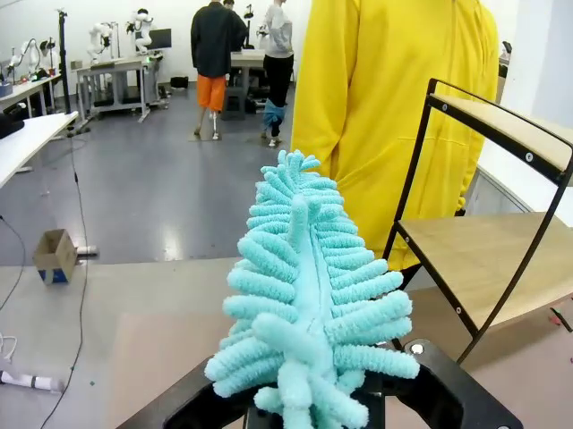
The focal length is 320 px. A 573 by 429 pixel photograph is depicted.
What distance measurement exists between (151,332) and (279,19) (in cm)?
327.4

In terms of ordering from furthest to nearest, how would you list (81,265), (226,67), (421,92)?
(226,67) → (81,265) → (421,92)

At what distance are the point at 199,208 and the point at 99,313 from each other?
3.915ft

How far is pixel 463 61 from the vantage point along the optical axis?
52.8cm

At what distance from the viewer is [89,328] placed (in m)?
1.43

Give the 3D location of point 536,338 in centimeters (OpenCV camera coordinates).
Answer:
(44.6, 19.7, 45.0)

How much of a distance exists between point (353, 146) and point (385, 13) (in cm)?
27.1

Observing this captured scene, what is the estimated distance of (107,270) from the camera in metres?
1.80

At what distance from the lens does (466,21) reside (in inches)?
19.09

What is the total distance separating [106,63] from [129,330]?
16.532 feet

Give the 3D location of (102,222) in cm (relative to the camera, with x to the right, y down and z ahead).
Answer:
(-149.5, -6.1, 223.0)

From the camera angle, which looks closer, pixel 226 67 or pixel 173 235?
pixel 173 235

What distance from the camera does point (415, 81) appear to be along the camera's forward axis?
529 millimetres

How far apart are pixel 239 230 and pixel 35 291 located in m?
1.49

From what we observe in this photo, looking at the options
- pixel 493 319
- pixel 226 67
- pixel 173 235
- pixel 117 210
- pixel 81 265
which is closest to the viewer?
pixel 493 319

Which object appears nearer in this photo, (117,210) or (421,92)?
(421,92)

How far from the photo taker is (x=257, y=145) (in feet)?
12.07

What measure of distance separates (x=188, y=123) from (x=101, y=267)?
305.9 centimetres

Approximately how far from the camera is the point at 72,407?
105.8 cm

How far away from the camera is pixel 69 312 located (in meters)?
1.48

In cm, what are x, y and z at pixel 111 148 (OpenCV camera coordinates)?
(-223.4, -100.8, 345.1)

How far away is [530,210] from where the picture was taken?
2.941 ft

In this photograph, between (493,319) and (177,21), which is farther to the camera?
(177,21)
